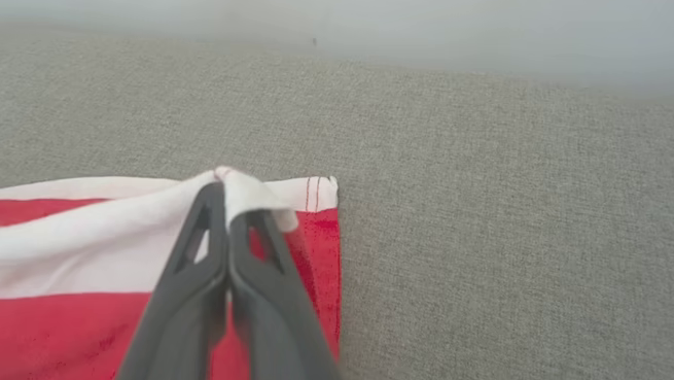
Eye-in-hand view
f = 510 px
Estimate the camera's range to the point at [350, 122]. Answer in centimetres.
32.2 cm from the camera.
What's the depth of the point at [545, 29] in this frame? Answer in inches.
Roughly 18.0 in.
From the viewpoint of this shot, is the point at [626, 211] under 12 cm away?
No.
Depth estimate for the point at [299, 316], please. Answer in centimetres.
The point at [299, 316] sits about 7.4 cm away.
